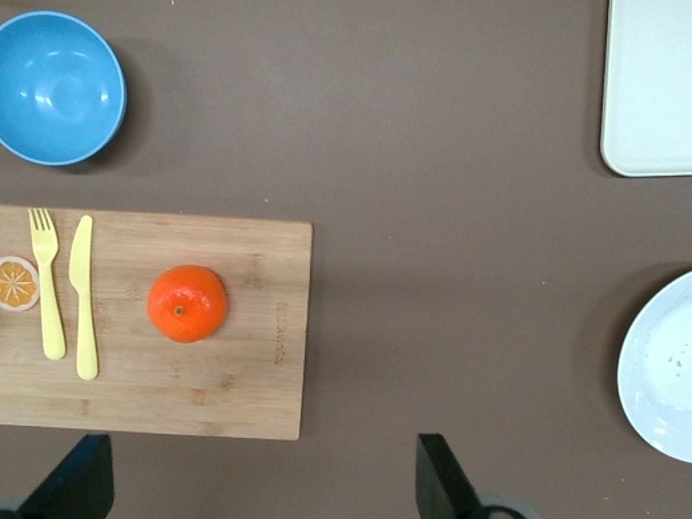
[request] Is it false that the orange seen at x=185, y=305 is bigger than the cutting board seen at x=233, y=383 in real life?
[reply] yes
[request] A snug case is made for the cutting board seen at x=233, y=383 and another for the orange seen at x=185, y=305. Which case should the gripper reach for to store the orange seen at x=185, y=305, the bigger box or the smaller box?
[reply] the smaller box
